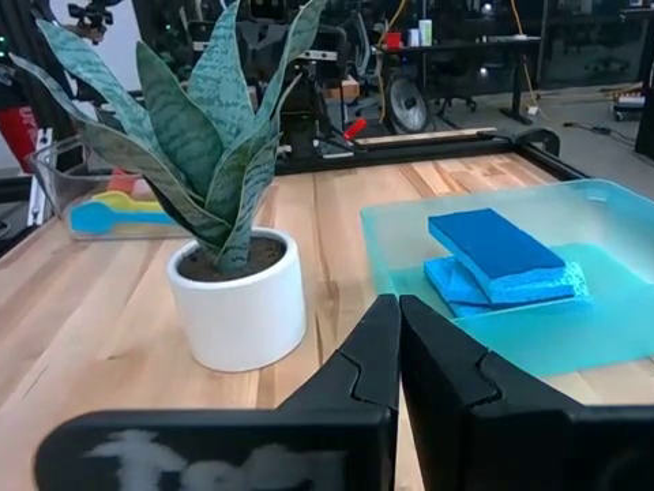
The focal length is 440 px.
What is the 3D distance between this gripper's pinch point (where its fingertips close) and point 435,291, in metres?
0.297

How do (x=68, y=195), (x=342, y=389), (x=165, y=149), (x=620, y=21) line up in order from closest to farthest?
1. (x=342, y=389)
2. (x=165, y=149)
3. (x=68, y=195)
4. (x=620, y=21)

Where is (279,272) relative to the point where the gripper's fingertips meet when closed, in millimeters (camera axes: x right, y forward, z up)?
(-51, 202, -1)

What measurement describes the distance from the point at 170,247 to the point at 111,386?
0.225 m

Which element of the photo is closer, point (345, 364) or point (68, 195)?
point (345, 364)

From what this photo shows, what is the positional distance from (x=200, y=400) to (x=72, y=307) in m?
0.202

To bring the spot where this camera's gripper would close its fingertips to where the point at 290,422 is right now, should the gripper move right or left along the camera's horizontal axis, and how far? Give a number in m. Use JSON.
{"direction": "left", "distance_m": 0.022}

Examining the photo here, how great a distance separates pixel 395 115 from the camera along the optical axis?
3.909 m

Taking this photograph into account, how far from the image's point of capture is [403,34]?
13.325ft

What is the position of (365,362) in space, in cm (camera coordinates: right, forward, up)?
(0.6, 7.1, -1.9)

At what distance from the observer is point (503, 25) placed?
4310 mm

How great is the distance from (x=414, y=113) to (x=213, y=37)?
3.890 meters

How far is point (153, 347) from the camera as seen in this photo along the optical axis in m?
0.369

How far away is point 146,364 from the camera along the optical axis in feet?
1.147

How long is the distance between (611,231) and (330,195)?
0.360m

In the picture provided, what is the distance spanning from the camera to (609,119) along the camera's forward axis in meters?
4.066

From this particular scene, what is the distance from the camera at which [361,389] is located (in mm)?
62

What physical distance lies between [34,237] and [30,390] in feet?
1.057

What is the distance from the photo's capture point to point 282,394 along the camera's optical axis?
0.308 m

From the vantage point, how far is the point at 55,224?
633 millimetres

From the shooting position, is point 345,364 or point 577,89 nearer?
point 345,364

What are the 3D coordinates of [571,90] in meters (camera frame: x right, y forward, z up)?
(2.833, 4.864, 1.793)

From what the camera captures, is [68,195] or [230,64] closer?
[230,64]

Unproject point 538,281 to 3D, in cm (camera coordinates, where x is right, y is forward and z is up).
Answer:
(15.6, 31.3, -2.6)

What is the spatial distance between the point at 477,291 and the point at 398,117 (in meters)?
3.791

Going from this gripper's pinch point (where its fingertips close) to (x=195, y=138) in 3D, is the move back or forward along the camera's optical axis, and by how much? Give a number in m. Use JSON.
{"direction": "forward", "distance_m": 0.177}

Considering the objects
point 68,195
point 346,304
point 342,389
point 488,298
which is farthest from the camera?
point 68,195
